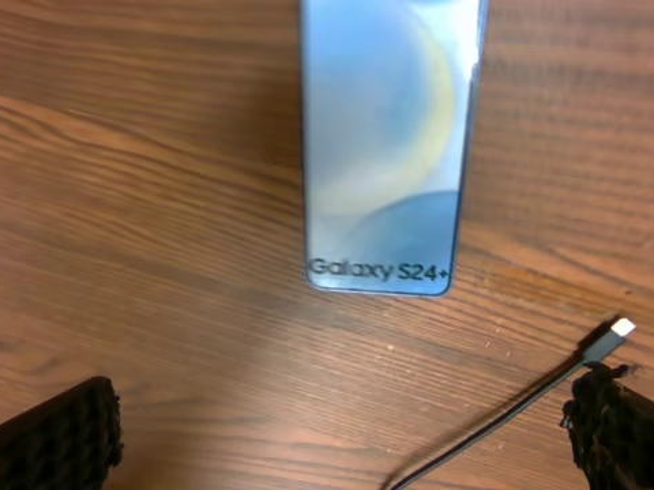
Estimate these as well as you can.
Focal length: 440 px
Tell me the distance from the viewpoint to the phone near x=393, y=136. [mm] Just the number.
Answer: 199
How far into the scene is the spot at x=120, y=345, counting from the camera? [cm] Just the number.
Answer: 28.2
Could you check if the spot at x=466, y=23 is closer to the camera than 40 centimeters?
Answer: yes
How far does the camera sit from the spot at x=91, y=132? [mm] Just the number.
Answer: 229
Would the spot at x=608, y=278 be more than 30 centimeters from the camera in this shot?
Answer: no
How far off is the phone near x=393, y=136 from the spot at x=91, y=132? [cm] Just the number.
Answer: 15.4
